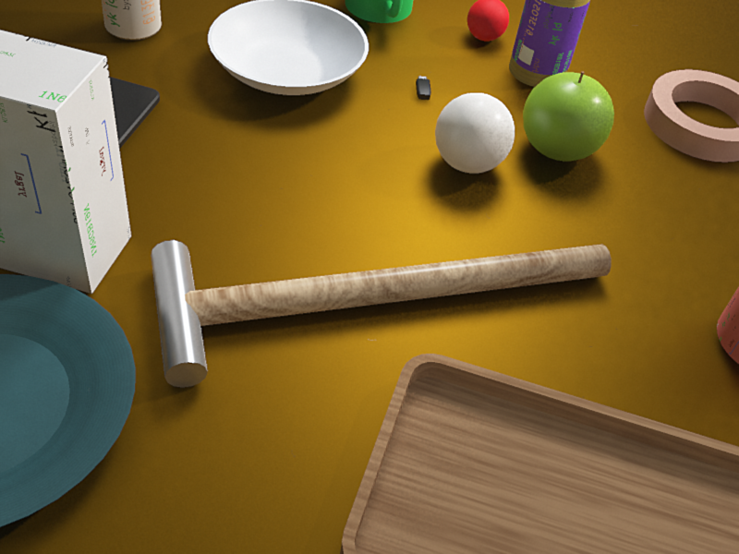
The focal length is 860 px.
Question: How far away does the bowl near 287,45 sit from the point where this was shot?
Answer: 0.84m

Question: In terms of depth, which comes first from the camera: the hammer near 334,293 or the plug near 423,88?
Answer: the hammer

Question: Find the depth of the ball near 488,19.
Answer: 0.86m

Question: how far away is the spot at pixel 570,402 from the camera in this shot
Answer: 0.56m

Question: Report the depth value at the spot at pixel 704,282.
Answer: 0.68m

